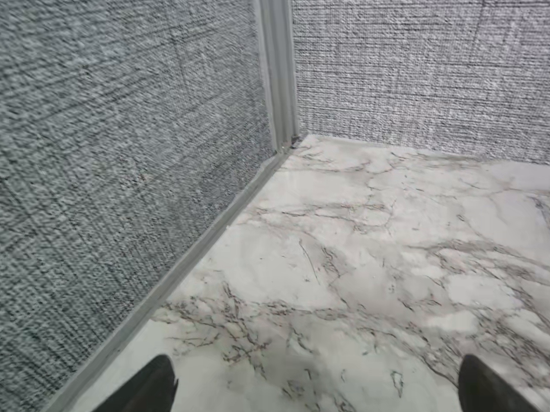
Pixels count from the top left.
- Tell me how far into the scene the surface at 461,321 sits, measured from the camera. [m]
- Depth: 0.221 m.
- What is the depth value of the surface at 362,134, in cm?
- Looks like 50.5 cm.
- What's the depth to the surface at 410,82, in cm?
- I'd estimate 43.1 cm.
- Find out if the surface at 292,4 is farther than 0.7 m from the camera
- no
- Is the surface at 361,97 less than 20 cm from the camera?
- no
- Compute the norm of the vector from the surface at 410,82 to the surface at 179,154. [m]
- Just about 0.355 m.
